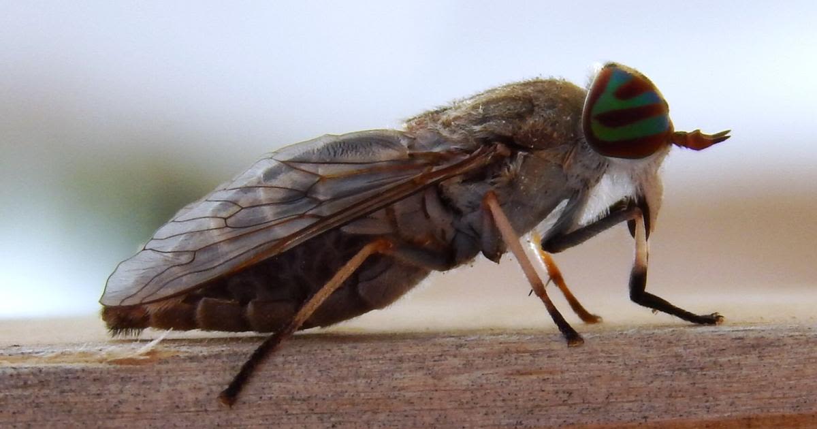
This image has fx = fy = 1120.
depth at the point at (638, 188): 3.0 centimetres
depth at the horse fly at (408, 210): 2.9 centimetres
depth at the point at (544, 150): 2.9 centimetres
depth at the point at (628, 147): 2.8 centimetres
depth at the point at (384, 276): 2.9 centimetres
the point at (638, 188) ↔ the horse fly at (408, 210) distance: 0.6 centimetres
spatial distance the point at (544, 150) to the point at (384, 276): 0.5 centimetres
